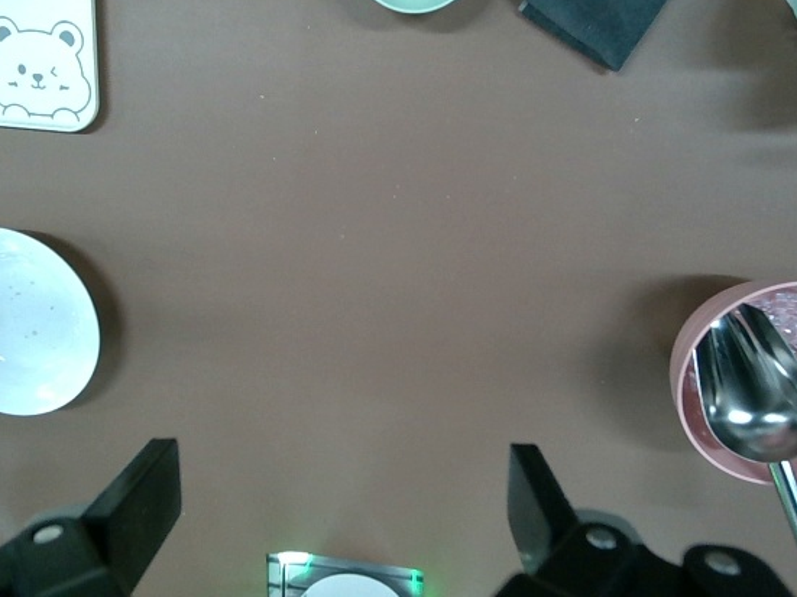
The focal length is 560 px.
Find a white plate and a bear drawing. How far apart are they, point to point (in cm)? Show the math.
White plate: pixel (7, 314), depth ≈ 65.0 cm
Bear drawing: pixel (36, 77), depth ≈ 58.8 cm
Gap across the image ≈ 26.9 cm
Depth gap = 65.0 − 58.8 = 6.2 cm
Distance = √(gap across the image² + depth gap²) = √(26.9² + 6.2²) = 27.6 cm
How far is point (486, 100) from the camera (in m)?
0.552
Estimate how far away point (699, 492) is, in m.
0.626
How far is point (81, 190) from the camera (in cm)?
61.6
